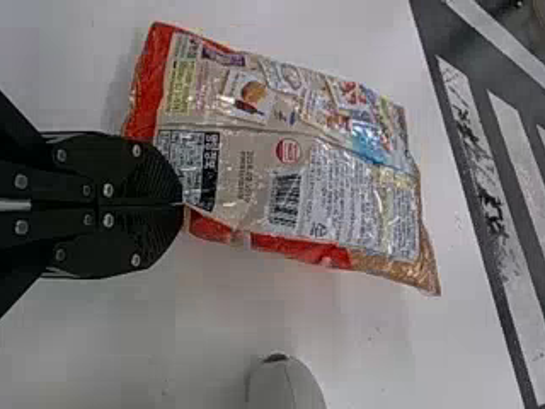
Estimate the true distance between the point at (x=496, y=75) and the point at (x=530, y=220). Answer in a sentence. The point at (x=496, y=75) and the point at (x=530, y=220) sit about 152 cm from each other.
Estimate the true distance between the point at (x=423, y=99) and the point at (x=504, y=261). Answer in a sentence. The point at (x=423, y=99) and the point at (x=504, y=261) sit about 200 cm from each other.
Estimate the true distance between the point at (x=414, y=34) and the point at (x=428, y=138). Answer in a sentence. The point at (x=414, y=34) and the point at (x=428, y=138) sit about 21 cm from each other.
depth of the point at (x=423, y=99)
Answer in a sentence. The distance between the lens and the point at (x=423, y=99) is 49 cm.
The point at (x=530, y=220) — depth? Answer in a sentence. The distance between the lens and the point at (x=530, y=220) is 249 cm.
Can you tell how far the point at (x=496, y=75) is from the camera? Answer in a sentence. Seen from the camera, the point at (x=496, y=75) lies at a depth of 325 cm.
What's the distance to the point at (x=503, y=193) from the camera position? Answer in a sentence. The camera depth at the point at (x=503, y=193) is 239 cm.
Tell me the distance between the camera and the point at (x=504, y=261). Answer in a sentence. Measured from the camera, the point at (x=504, y=261) is 206 cm away.
